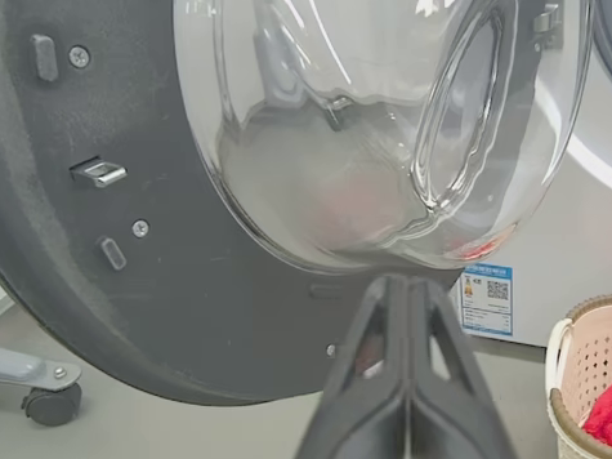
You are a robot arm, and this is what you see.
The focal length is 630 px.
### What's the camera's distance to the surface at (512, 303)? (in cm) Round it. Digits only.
73

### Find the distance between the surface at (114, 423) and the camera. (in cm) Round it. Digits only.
67

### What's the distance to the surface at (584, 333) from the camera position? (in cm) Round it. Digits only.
60

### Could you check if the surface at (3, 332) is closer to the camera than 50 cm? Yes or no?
no

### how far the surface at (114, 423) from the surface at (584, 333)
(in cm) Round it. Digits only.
48

